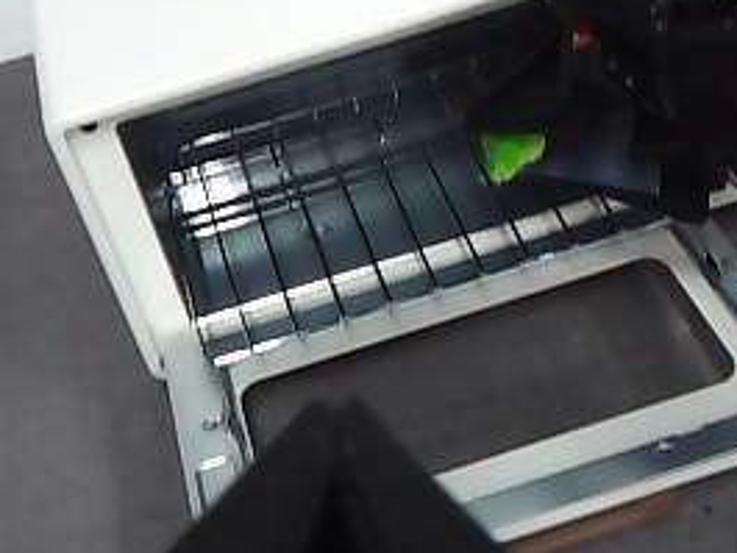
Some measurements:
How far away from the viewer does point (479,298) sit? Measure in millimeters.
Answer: Depth: 642 mm.
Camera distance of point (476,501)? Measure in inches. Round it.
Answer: Depth: 22 in.
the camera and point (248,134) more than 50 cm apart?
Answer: Yes
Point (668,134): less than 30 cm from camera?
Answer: No
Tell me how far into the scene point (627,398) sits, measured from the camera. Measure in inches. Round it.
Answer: Depth: 25 in.
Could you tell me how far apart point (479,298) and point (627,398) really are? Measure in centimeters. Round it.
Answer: 9 cm
